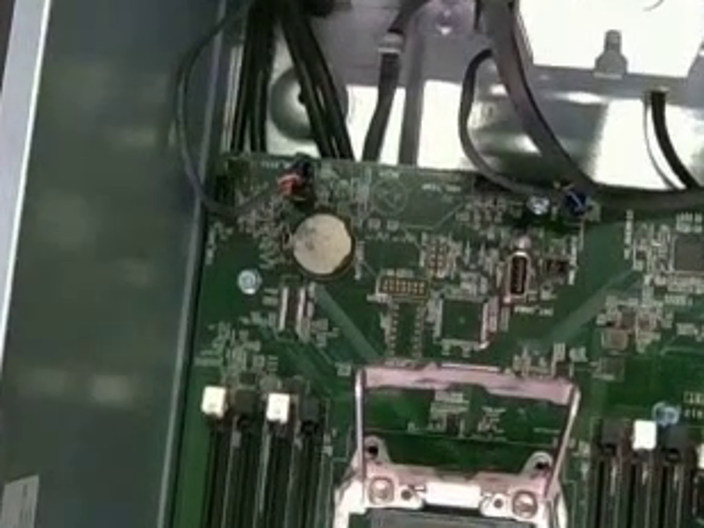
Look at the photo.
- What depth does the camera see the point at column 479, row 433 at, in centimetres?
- 29.3 centimetres.
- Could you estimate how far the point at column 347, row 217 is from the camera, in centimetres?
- 30.6 centimetres.
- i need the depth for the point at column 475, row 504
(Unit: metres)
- 0.285 metres.
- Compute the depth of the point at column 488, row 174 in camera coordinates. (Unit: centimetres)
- 26.4 centimetres.
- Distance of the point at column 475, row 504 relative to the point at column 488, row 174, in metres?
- 0.106 metres.
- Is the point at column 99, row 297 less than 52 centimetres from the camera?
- Yep.
